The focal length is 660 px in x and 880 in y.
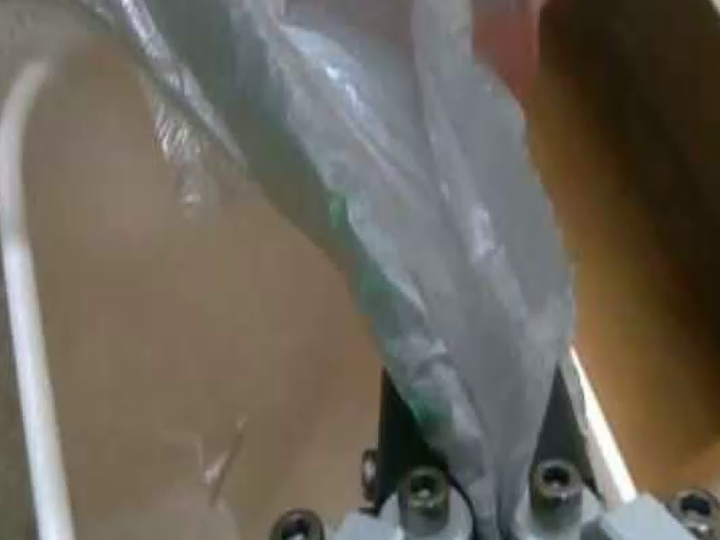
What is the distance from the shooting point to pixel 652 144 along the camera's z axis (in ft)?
2.157

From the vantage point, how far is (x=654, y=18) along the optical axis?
2.315ft

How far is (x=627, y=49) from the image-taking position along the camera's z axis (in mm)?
729

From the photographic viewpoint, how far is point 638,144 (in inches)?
25.55

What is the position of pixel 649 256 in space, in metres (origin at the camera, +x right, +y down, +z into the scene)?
(0.268, -0.010, 0.589)

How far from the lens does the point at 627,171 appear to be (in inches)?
24.61

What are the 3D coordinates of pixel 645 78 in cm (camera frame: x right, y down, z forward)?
(32.4, -16.3, 72.0)

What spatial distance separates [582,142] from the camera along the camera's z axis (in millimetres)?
624

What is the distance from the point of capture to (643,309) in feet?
1.832

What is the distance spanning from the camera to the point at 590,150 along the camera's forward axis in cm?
62.0

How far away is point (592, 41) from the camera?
2.312ft
